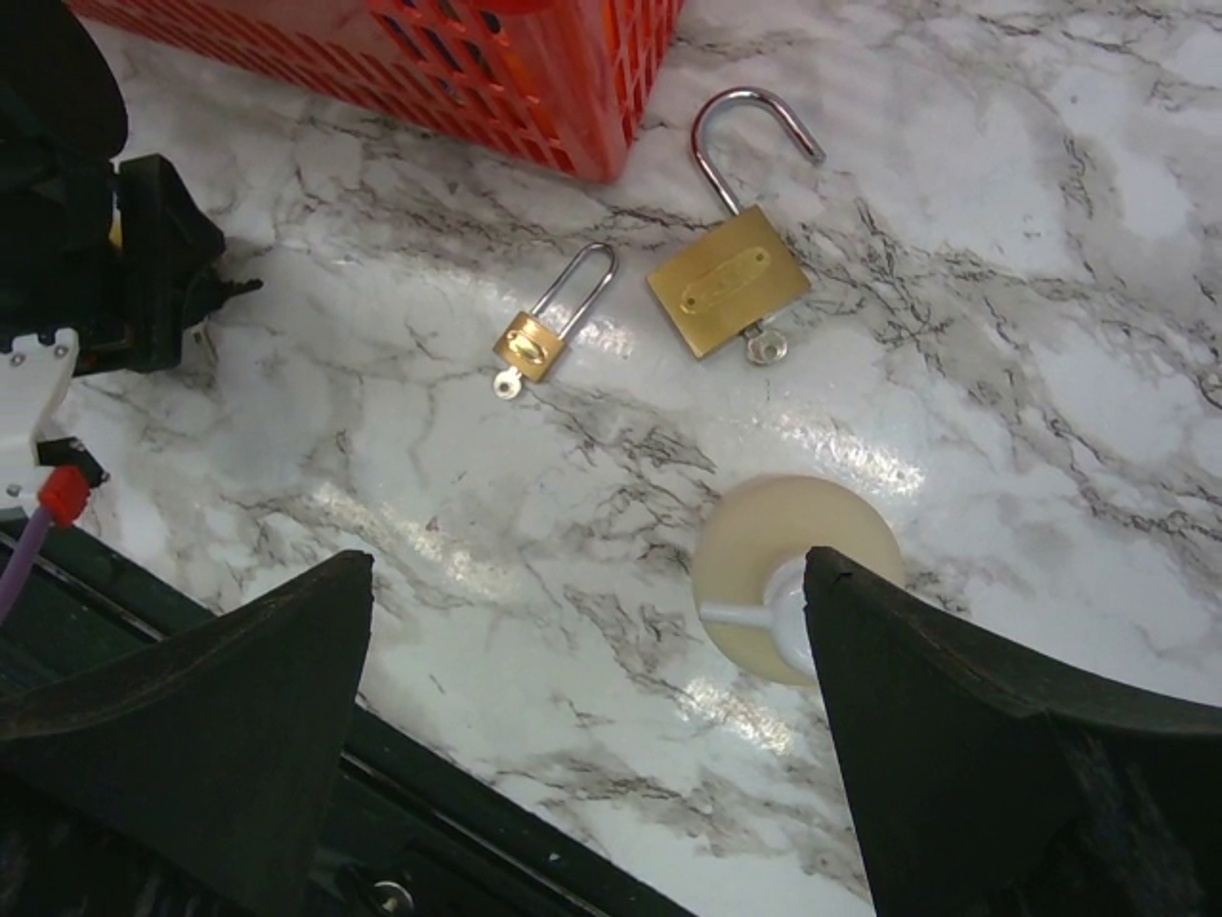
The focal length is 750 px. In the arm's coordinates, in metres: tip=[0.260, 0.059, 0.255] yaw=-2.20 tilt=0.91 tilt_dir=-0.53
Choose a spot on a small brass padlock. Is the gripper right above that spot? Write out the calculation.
Small brass padlock: at (527, 344)
Where the gripper would land: (666, 516)
Error right in the image ≈ -0.070 m
Error up in the image ≈ 0.090 m
Image right, in the arm's axes = (cos(yaw), sin(yaw)) = (cos(-2.20), sin(-2.20)) = (-0.589, -0.808)
Image up, in the arm's axes = (-sin(yaw), cos(yaw)) = (0.808, -0.589)
Move = error right × image right + error up × image up = -0.070 × (-0.589, -0.808) + 0.090 × (0.808, -0.589) = (0.114, 0.004) m
Goal = tip + move = (0.260, 0.059) + (0.114, 0.004) = (0.374, 0.063) m
Distance to move = √(0.114² + 0.004²) = 0.114 m
Lined up (within 0.02 m)? 0.114 ≥ 0.02, so no
